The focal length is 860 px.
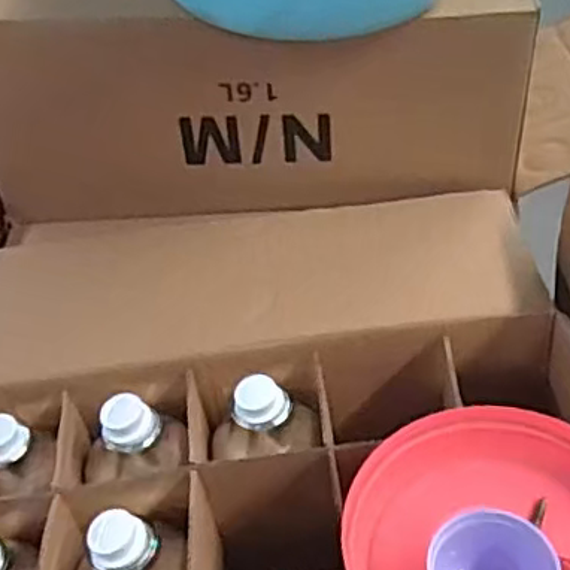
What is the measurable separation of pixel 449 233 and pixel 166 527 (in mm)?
402

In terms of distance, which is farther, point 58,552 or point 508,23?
point 508,23

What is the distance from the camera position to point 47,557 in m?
0.702

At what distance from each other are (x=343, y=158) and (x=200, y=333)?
24.9cm

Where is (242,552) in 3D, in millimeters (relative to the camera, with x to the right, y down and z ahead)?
(-43, 277, 906)

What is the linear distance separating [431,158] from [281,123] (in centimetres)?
16.5

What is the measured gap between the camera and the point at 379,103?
0.882m

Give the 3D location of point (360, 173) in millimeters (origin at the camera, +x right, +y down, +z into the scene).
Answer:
(83, -122, 932)

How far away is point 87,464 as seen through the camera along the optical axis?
83.3 centimetres

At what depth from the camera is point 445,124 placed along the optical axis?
0.884 meters

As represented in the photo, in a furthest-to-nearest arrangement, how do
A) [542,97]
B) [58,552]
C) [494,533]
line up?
1. [542,97]
2. [58,552]
3. [494,533]

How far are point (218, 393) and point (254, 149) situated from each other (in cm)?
26.7

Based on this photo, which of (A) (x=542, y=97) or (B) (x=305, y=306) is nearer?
(B) (x=305, y=306)

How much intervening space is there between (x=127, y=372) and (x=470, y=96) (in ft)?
1.429

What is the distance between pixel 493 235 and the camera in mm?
875

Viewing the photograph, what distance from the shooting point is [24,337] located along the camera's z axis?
32.11 inches

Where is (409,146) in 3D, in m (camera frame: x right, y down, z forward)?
(0.133, -0.147, 0.905)

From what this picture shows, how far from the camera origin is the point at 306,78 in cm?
87.1

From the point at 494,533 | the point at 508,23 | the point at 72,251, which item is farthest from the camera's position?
the point at 72,251

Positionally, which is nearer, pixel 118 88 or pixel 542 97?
pixel 118 88

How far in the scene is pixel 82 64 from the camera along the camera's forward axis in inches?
34.38

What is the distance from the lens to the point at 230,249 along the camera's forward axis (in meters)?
0.924

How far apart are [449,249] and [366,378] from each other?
0.157 m
